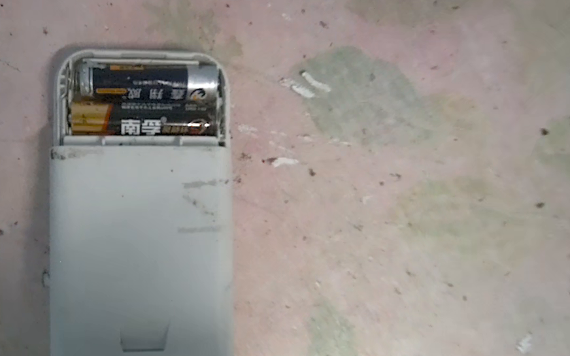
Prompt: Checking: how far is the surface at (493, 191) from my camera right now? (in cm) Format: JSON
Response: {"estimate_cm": 17.9}

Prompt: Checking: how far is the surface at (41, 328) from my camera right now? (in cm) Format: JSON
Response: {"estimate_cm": 12.2}

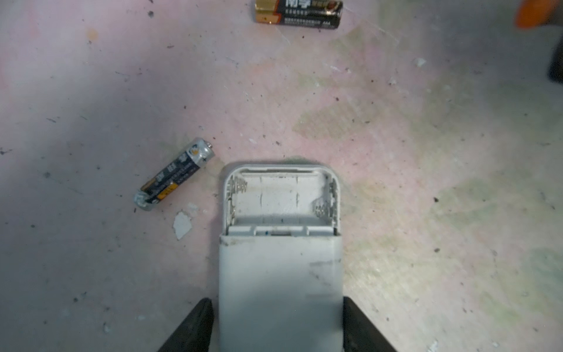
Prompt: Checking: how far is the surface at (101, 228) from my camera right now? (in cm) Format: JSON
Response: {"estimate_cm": 10.0}

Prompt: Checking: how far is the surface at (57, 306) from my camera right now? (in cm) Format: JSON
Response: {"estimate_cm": 9.9}

